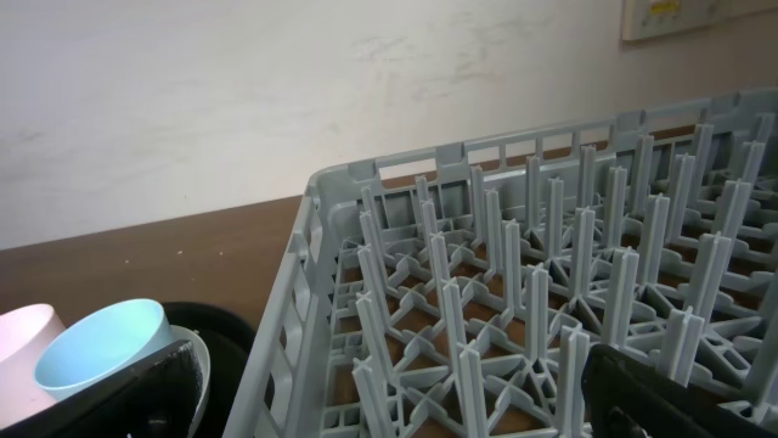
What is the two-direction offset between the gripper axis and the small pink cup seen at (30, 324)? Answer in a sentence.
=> You'd move 27.3 centimeters left and 12.7 centimeters down.
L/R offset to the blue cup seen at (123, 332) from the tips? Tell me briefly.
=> About 19.3 centimeters left, I think.
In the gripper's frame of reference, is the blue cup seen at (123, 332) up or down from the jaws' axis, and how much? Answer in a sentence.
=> Move the gripper 12.4 centimeters down.
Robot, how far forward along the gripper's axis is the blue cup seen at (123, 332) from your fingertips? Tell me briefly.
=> Something like 15.2 centimeters.
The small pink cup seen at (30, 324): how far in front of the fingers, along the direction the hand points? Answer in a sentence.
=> I'd say 16.5 centimeters.
